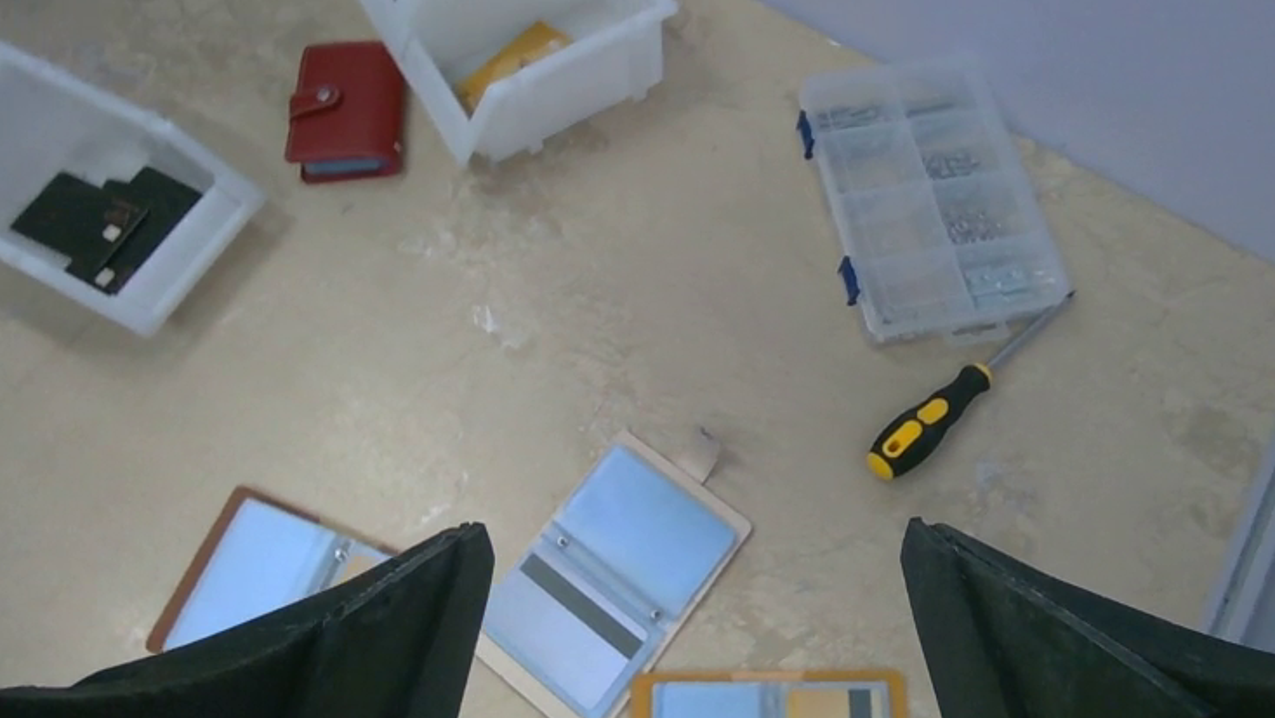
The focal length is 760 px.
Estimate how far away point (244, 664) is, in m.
0.069
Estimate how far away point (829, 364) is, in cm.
51.2
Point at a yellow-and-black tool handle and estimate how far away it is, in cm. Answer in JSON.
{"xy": [912, 435], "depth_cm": 46.6}
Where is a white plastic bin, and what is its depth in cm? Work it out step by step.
Position in the image: (42, 126)
Edges: (37, 278), (129, 105)
Size in the image = sqrt((129 - 37)^2 + (278 - 105)^2) = 196 px
Physical size: about 12.4 cm
Distance = focal length * physical size / size in the image = 760 * 12.4 / 196 = 48.1 cm
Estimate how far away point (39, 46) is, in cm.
58.8
